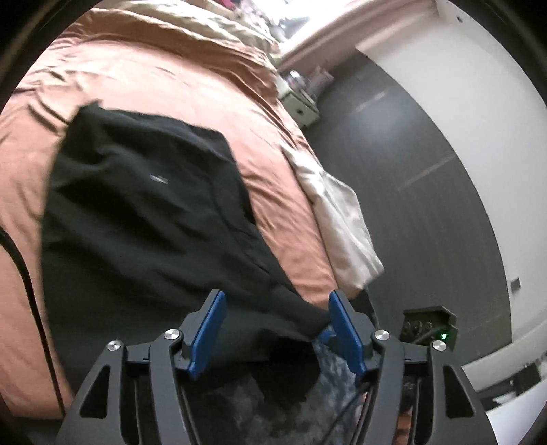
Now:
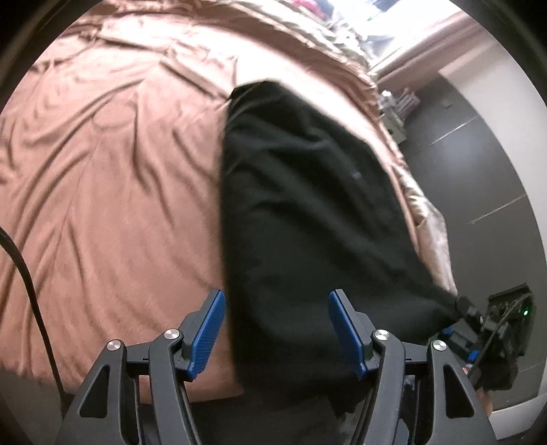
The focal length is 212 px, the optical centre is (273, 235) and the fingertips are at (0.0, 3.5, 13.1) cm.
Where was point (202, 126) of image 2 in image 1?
[39, 171]
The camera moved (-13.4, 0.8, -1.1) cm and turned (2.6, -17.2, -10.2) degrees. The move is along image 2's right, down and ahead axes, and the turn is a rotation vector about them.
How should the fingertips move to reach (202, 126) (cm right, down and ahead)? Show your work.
In image 1: (39, 171)
Lens distortion: too large to triangulate
Depth by eye: about 21.0 cm
Right of the camera: about -8.2 cm
Down from the camera: about -12.5 cm
Offset = (right, down, depth) - fingertips = (-8.2, -12.5, 21.0) - (0.0, 3.5, 13.1) = (-8.2, -16.0, 7.9) cm
Is that point where the fingertips would close? no
